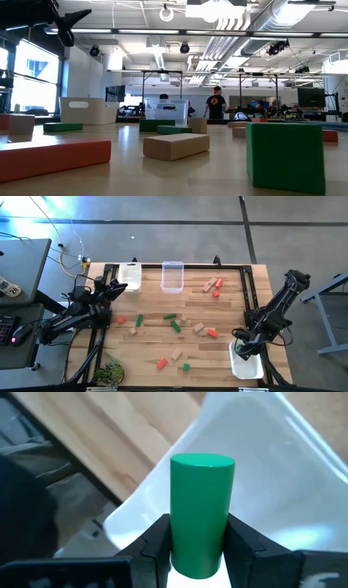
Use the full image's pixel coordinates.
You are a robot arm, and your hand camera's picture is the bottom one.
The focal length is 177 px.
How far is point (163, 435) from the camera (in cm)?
20.1
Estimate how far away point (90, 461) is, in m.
0.263
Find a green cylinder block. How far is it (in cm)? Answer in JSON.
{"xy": [202, 506], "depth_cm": 7.5}
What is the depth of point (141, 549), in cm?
6.4
